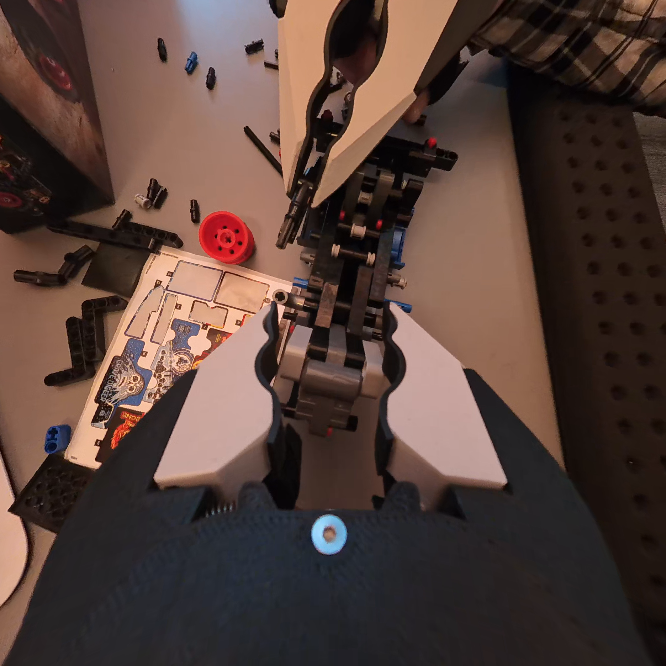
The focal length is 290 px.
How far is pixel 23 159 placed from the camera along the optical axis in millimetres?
154

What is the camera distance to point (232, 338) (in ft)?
0.346

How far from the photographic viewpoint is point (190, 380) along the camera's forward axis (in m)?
0.087

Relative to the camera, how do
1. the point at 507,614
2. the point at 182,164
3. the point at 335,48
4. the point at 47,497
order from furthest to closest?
the point at 182,164 → the point at 47,497 → the point at 335,48 → the point at 507,614

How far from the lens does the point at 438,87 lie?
0.146m

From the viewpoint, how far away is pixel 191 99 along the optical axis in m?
0.226

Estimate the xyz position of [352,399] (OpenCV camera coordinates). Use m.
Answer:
(0.008, 0.027, 0.115)

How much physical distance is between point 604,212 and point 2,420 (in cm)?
42.2

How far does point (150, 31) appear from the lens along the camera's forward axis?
235mm

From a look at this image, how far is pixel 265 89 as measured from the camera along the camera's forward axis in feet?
0.768

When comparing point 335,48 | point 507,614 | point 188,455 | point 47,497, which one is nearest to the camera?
point 507,614

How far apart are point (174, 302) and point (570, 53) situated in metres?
0.329

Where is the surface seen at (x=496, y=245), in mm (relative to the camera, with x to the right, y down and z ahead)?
(126, -67, 224)

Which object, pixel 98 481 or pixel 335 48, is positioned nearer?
pixel 98 481

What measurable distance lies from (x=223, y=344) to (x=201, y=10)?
31.9 cm

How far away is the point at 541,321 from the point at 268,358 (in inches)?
8.29

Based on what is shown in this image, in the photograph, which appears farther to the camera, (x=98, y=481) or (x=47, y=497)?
(x=47, y=497)

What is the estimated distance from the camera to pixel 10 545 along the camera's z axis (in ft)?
0.503

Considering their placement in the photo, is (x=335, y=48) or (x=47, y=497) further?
(x=47, y=497)

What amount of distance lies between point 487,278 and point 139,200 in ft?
0.842

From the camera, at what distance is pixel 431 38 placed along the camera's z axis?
117 millimetres

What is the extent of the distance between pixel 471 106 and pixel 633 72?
10.9 cm

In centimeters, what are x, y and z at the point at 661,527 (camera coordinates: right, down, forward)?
(19.5, 11.5, 17.0)
